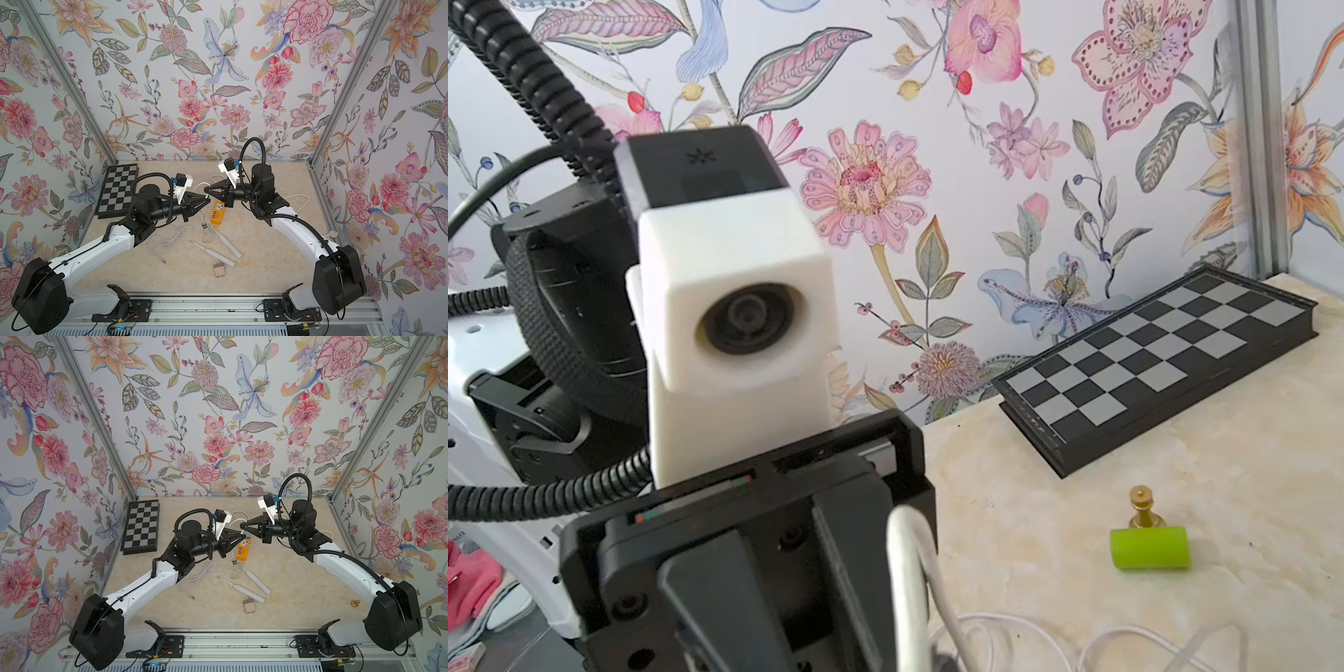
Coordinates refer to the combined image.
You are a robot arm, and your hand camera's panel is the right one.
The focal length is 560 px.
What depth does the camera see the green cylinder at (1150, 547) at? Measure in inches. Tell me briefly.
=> From where the picture was taken, the green cylinder at (1150, 547) is about 17.0 inches away.
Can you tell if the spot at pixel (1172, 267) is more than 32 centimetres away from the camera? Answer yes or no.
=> Yes
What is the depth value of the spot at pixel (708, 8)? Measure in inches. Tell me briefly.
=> The camera is separated from the spot at pixel (708, 8) by 23.2 inches.
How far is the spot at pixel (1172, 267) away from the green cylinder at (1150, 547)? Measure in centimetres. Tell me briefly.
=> Between the spot at pixel (1172, 267) and the green cylinder at (1150, 547), the distance is 44.1 centimetres.
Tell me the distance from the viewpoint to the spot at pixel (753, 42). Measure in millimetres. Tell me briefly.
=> Along the camera's viewing axis, the spot at pixel (753, 42) is 604 millimetres out.
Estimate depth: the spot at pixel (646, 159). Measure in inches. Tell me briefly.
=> From where the picture was taken, the spot at pixel (646, 159) is about 4.3 inches away.
